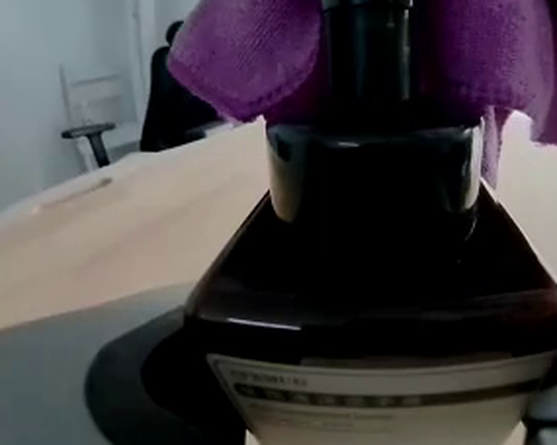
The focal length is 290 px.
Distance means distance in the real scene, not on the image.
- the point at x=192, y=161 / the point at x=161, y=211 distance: 0.15m.
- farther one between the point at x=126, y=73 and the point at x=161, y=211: The point at x=126, y=73.
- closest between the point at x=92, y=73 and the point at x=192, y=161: The point at x=192, y=161.
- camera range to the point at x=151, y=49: 1.52m.
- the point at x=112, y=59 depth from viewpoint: 1.72m.
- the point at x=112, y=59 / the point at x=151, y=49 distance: 0.41m.
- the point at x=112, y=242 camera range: 0.31m.
